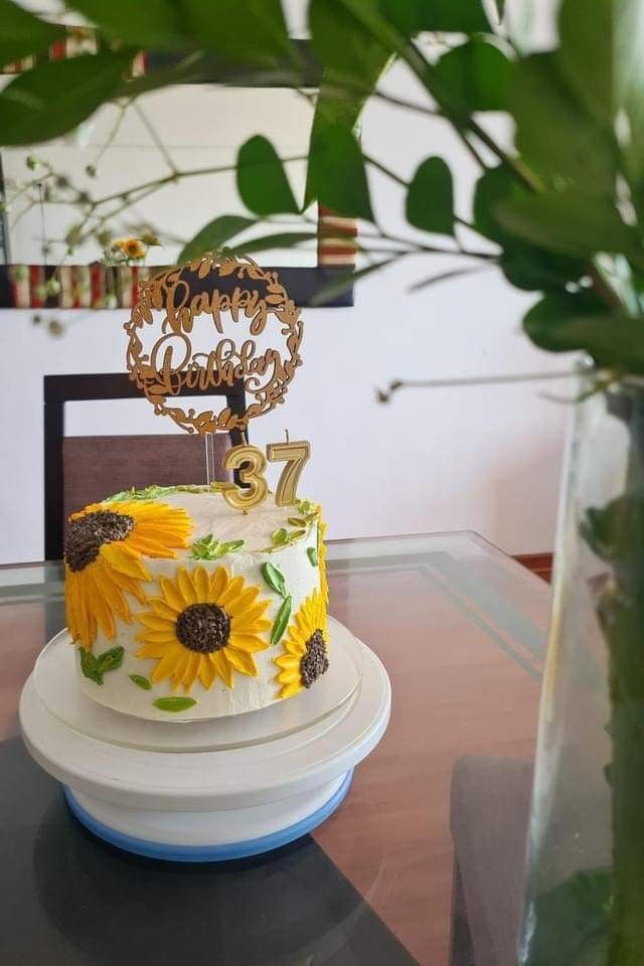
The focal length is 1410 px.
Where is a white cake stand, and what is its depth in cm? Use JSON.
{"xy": [207, 760], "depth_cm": 106.0}
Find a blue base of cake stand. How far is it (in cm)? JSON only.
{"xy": [209, 849], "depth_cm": 103.4}
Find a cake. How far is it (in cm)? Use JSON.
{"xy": [195, 603], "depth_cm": 110.1}
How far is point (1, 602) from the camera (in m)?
1.45
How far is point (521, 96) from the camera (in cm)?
63.0
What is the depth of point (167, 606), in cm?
109.9
